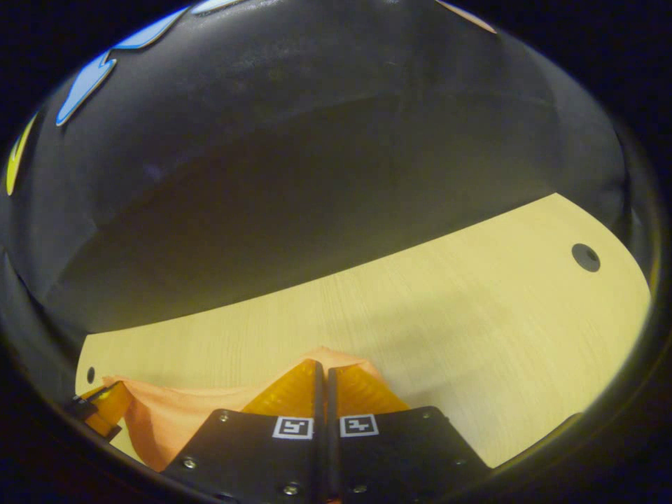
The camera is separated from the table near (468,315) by 7.4 in.
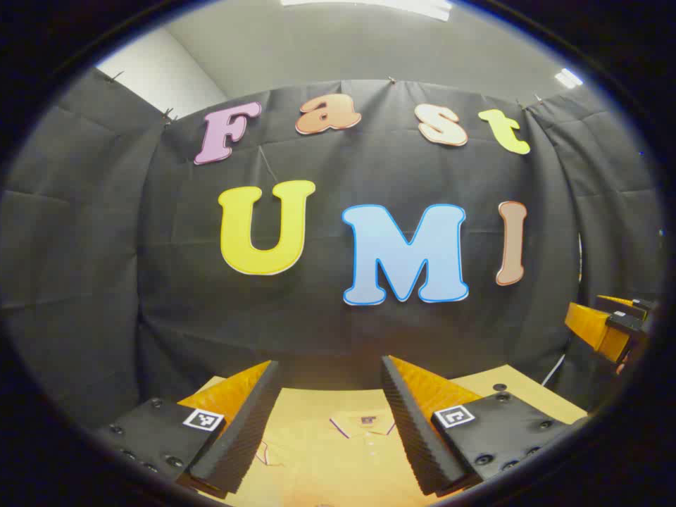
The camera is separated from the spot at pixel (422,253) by 24.6 in.
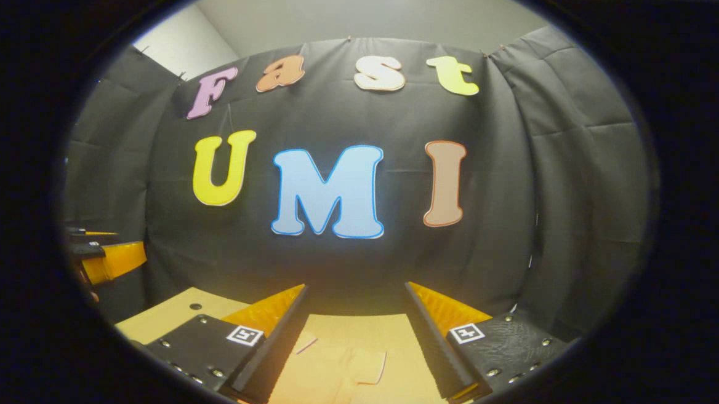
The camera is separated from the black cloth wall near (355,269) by 23.7 in.
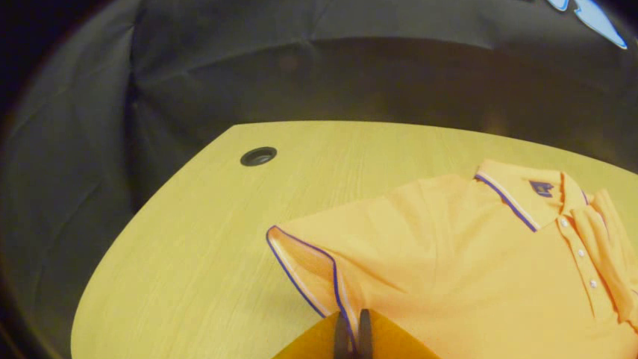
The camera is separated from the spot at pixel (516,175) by 9.3 in.
